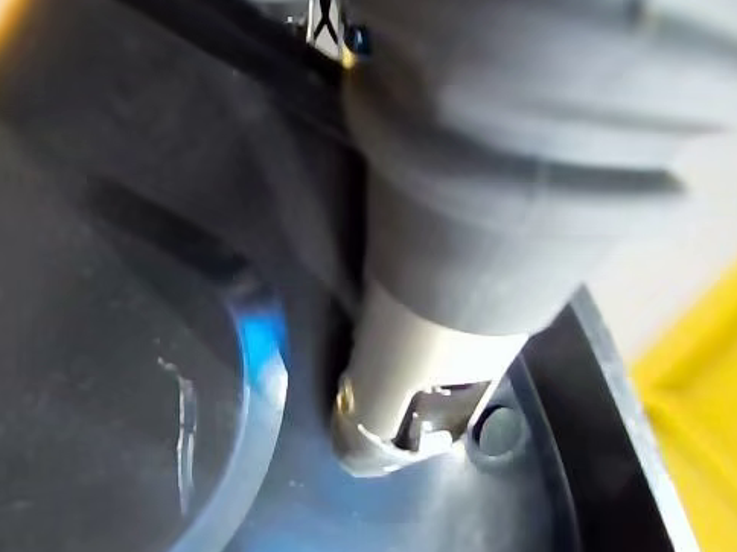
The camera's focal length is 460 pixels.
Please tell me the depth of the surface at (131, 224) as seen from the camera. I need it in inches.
4.6 inches.

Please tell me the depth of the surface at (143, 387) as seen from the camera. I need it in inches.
4.8 inches.

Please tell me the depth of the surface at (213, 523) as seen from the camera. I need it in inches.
6.2 inches.

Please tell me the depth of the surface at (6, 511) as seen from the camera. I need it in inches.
5.5 inches.

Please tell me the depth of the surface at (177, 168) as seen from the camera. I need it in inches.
4.8 inches.

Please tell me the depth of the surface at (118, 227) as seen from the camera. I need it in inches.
4.5 inches.

